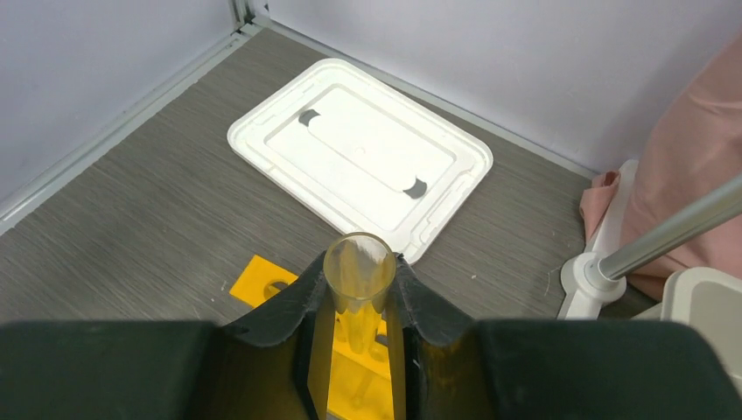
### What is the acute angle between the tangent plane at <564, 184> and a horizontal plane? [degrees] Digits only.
0

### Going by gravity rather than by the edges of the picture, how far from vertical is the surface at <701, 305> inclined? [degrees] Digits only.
69

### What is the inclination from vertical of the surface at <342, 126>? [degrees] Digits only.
89

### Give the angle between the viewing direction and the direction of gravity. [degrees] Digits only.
31

